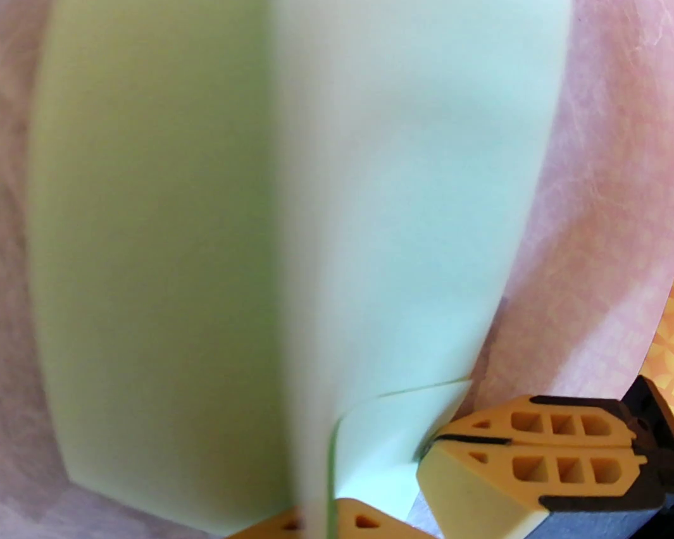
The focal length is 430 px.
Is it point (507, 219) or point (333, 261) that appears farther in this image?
point (507, 219)

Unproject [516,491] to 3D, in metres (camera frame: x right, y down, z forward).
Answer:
(0.044, 0.052, 0.084)

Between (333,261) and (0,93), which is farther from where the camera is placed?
(333,261)

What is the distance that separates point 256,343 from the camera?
0.210 ft

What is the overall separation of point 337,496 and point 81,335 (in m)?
0.074

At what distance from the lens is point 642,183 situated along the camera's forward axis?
0.163m

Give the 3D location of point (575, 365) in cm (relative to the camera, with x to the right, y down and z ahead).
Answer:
(12.0, 4.6, 18.4)

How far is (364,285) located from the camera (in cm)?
7.3

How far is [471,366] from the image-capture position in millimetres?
109

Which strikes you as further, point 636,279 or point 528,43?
point 636,279

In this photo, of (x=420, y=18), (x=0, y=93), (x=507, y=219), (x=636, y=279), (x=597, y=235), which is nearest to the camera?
(x=0, y=93)

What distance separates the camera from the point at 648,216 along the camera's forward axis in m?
0.190

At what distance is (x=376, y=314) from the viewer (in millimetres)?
78

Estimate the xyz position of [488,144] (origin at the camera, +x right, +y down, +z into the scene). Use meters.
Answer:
(0.031, -0.026, 0.080)

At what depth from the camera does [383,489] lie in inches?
4.26

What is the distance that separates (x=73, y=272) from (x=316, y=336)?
0.133ft

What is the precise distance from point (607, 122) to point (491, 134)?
7.7 cm

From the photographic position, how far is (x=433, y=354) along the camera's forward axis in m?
0.094

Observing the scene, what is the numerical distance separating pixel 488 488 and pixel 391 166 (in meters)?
0.078

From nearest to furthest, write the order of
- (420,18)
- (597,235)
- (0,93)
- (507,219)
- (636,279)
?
(0,93) → (420,18) → (507,219) → (597,235) → (636,279)

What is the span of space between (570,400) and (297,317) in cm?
10.3

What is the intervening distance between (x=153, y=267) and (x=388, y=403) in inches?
2.44

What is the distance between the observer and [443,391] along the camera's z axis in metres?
0.104
